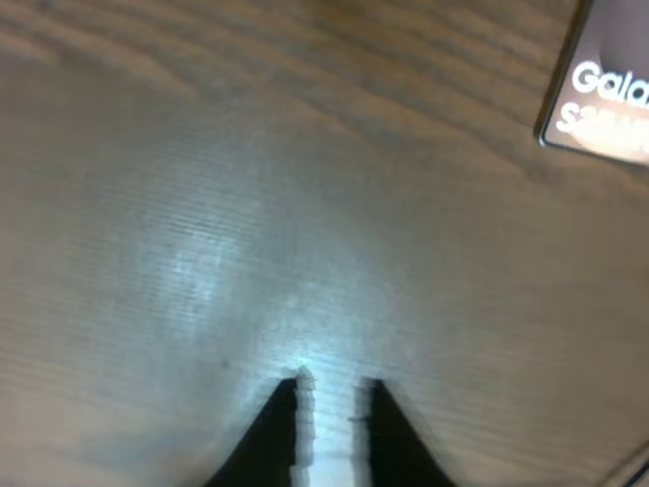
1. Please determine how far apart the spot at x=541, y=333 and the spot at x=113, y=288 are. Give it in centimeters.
I'd say 23.6 centimetres.
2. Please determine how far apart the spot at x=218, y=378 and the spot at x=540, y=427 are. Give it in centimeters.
I'd say 19.9 centimetres.
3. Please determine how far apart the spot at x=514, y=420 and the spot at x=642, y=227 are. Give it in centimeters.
I'd say 13.5 centimetres.
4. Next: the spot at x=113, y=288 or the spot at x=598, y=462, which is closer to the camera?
The spot at x=113, y=288, it seems.
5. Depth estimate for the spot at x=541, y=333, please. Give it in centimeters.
That's 26.0 centimetres.
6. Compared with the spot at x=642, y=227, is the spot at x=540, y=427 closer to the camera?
no
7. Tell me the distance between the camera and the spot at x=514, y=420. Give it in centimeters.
It's 28.1 centimetres away.
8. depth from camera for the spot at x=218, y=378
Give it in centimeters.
Estimated at 26.2 centimetres.
